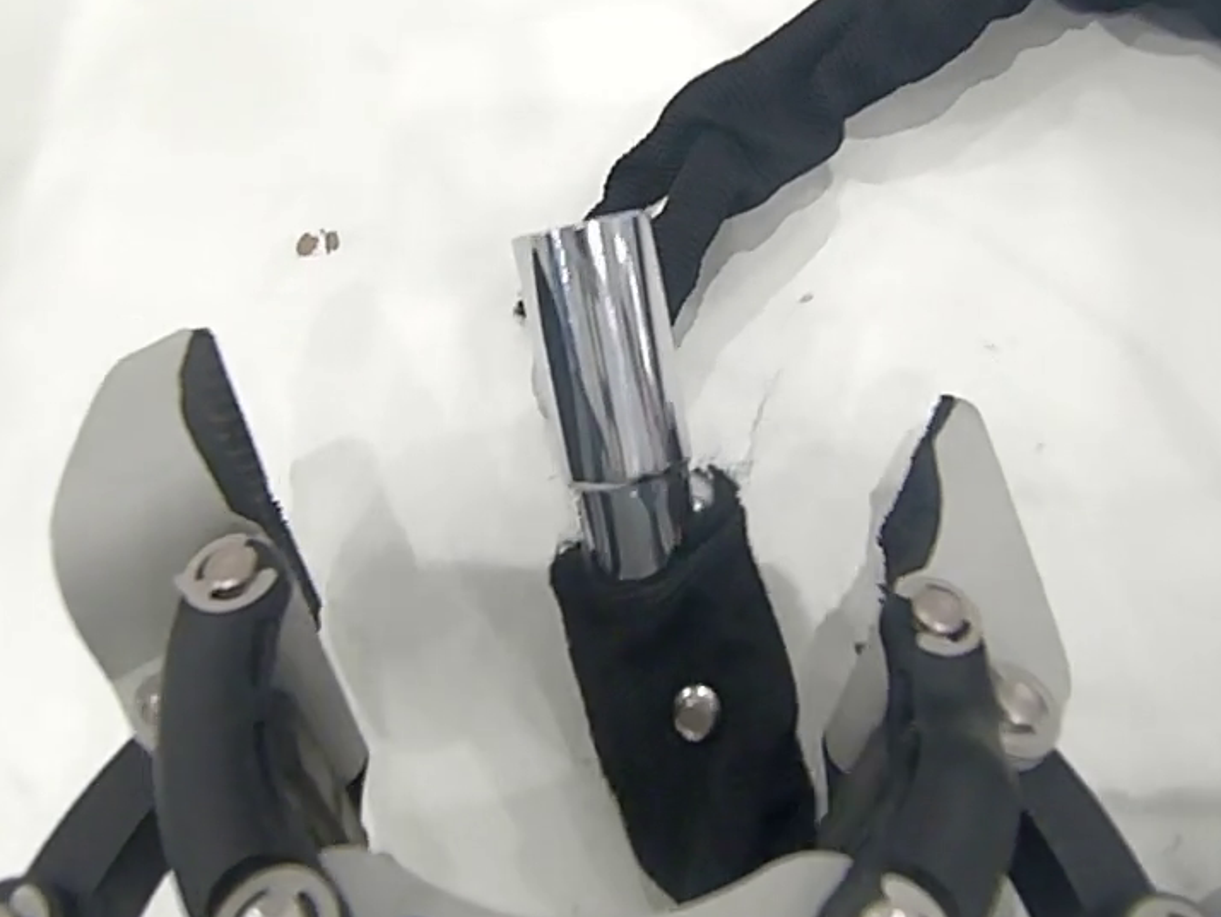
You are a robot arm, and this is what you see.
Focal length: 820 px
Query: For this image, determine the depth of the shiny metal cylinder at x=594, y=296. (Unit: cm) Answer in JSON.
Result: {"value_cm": 10.5}
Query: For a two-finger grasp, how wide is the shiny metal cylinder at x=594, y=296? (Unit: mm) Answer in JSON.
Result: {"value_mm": 17}
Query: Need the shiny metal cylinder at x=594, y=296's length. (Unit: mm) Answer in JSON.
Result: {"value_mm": 47}
